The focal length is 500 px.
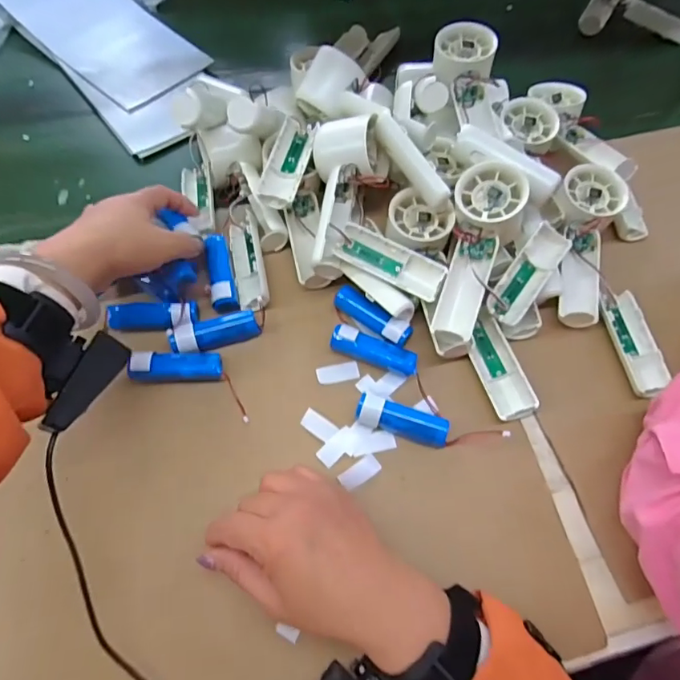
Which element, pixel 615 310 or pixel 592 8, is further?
pixel 592 8

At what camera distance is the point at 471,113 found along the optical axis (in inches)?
18.75

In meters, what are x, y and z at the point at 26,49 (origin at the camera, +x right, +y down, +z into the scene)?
(-0.394, -0.364, 0.622)

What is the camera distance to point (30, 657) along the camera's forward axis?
1.209ft

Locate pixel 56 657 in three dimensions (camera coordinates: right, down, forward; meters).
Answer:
(-0.217, 0.243, 0.380)

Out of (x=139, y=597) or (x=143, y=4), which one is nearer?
(x=139, y=597)

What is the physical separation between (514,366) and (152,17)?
63.6cm

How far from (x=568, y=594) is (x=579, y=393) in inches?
6.01

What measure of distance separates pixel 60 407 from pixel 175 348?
108mm

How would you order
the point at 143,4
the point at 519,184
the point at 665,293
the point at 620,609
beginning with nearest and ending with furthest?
the point at 620,609
the point at 519,184
the point at 665,293
the point at 143,4

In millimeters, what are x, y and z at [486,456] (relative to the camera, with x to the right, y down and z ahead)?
(119, 94, 402)

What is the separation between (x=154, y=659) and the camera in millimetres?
343

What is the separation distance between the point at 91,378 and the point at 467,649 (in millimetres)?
285

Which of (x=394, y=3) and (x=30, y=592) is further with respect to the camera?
(x=394, y=3)

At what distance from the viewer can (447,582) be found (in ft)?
1.249

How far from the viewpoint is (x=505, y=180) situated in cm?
41.1

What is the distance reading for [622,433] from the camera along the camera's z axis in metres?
0.394

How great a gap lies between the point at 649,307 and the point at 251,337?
1.222ft

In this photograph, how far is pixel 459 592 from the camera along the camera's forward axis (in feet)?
1.012

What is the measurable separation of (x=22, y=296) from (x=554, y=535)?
0.395 metres

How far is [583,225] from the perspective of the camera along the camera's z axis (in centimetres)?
44.9

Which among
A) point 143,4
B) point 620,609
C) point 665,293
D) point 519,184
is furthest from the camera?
point 143,4

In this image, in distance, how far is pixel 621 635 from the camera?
34.0cm
